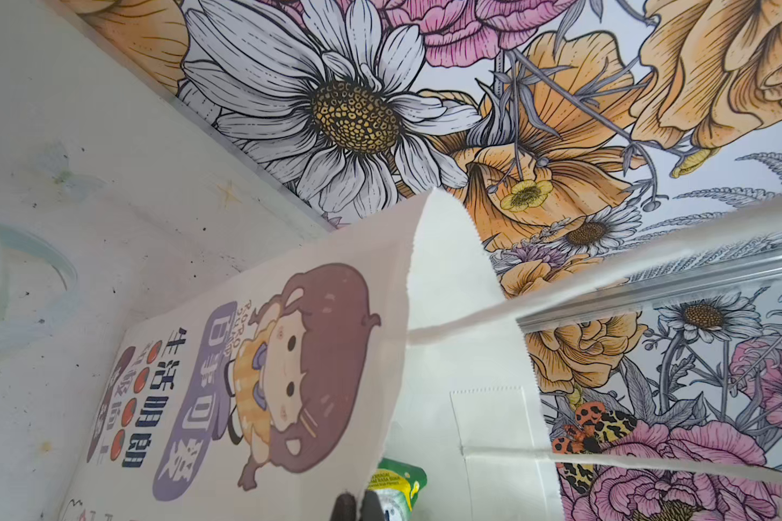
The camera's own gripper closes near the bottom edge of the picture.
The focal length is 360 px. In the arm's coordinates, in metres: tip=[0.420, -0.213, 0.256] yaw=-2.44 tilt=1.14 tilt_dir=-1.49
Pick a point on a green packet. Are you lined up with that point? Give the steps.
Green packet: pixel (390, 490)
Spot straight below the gripper: (262, 505)
Error right in the image ≈ 0.112 m
Error up in the image ≈ -0.003 m
Image right, in the arm's axes = (cos(yaw), sin(yaw)) = (cos(-2.44), sin(-2.44)) = (-0.764, -0.645)
Image up, in the arm's axes = (-sin(yaw), cos(yaw)) = (0.645, -0.764)
Move = error right × image right + error up × image up = 0.112 × (-0.764, -0.645) + (-0.003) × (0.645, -0.764) = (-0.088, -0.070) m
Goal = tip + move = (0.420, -0.213) + (-0.088, -0.070) = (0.332, -0.283) m
Length of the move = √((-0.088)² + (-0.070)²) = 0.112 m
Lined up (within 0.02 m)? 0.112 ≥ 0.02, so no
